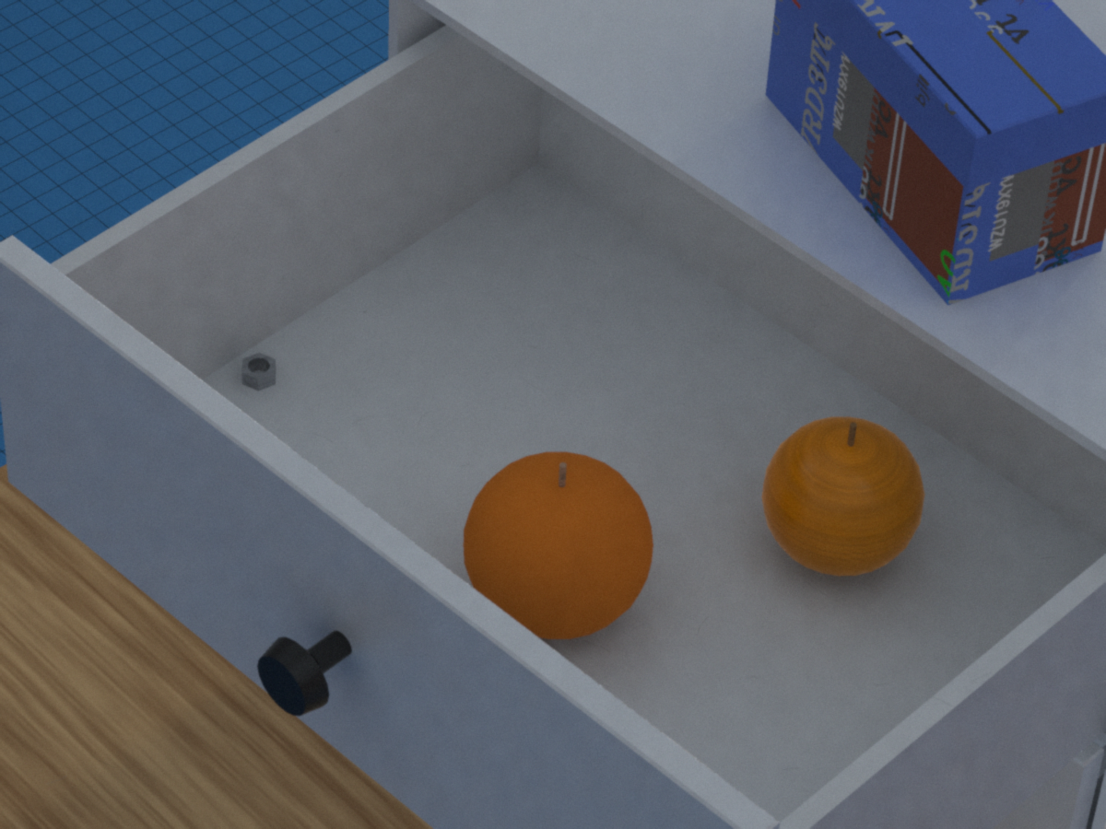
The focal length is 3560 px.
**Question:** Assess if the nut at (255,365) is at a larger distance from the camera than the point at (326,533). Yes or no?
**Answer:** Yes

**Question:** quick q: the point at (1073,683) under 2 meters from the cam? Yes or no?
**Answer:** Yes

**Question:** What's the depth to the point at (760,702)?
**Answer:** ~1.28 meters

**Question:** How much distance separates the camera from the point at (842,460)?
**Answer:** ~1.29 meters

